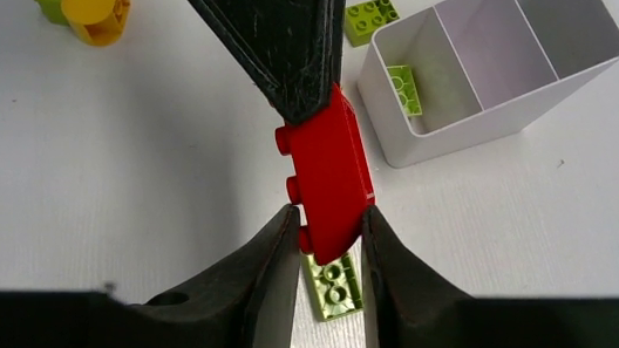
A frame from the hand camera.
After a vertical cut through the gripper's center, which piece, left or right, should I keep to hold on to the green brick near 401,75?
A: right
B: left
A
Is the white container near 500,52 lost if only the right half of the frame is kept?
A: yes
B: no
B
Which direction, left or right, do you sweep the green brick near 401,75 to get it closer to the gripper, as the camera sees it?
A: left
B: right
A
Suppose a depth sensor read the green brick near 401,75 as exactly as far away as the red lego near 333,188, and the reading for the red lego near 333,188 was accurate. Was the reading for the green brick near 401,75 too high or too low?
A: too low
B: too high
A
